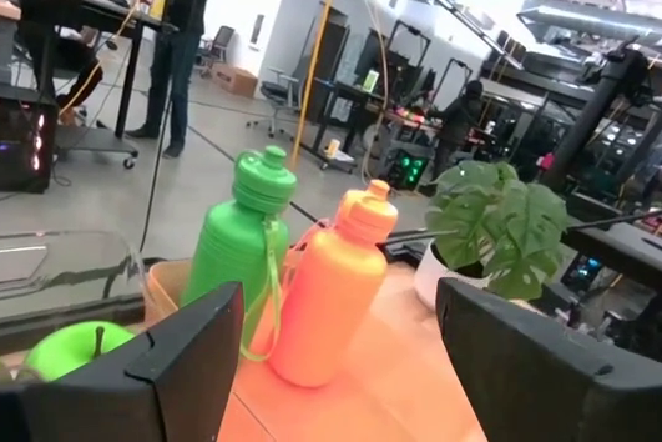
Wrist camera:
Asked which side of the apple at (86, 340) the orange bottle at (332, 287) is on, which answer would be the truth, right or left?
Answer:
Right.
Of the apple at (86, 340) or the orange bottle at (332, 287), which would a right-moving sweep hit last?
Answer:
The orange bottle.
